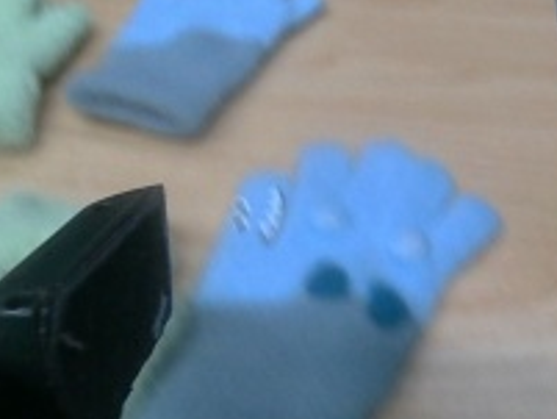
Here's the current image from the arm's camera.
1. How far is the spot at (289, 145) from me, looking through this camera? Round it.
24 cm
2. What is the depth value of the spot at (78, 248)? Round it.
8 cm
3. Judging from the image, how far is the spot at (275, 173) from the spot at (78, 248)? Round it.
15 cm
